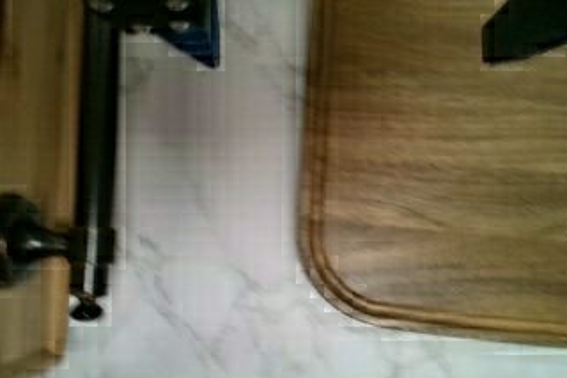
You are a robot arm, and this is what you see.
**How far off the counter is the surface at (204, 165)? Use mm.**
Its height is 0 mm.

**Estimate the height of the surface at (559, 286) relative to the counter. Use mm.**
It's 15 mm up.

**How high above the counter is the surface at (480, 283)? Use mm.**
It's 15 mm up.

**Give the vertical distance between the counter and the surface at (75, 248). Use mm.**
Its height is 93 mm.

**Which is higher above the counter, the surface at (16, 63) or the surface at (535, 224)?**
It's the surface at (16, 63).

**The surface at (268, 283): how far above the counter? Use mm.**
It's 0 mm up.

